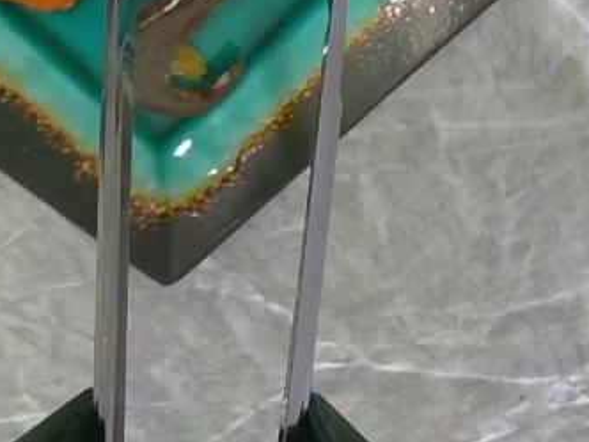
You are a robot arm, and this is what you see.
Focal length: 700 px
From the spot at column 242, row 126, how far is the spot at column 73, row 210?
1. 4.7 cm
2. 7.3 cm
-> 2. 7.3 cm
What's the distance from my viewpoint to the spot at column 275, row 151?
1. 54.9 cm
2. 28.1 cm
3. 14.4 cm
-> 2. 28.1 cm
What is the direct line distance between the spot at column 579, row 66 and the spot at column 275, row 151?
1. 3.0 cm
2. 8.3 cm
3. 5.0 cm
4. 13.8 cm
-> 4. 13.8 cm
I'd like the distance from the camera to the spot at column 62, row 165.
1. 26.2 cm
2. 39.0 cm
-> 1. 26.2 cm
